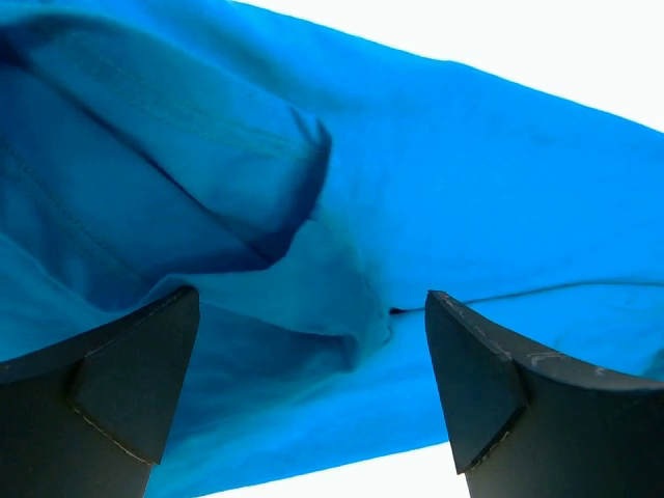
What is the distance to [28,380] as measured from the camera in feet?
0.221

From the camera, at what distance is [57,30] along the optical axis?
11.4 centimetres

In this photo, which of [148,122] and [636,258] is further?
[636,258]

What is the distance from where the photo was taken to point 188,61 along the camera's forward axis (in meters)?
0.128

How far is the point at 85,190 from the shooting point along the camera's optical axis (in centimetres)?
13.5

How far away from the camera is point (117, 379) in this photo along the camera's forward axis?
0.094 m

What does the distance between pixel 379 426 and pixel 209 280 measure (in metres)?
0.150

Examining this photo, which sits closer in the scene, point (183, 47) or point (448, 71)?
point (183, 47)

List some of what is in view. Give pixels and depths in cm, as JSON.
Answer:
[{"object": "blue shirt", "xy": [436, 175], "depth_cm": 18.4}]

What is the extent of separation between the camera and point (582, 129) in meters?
0.205

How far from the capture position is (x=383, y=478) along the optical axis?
0.272m

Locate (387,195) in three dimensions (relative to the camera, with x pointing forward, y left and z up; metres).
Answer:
(0.180, -0.028, 0.025)

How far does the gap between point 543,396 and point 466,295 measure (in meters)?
0.160

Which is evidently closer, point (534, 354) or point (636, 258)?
point (534, 354)

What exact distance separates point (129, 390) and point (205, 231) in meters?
0.070

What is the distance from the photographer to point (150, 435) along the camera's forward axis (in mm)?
112

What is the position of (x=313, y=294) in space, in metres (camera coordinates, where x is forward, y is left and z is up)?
(0.177, 0.004, -0.018)

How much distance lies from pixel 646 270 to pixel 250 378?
10.61 inches
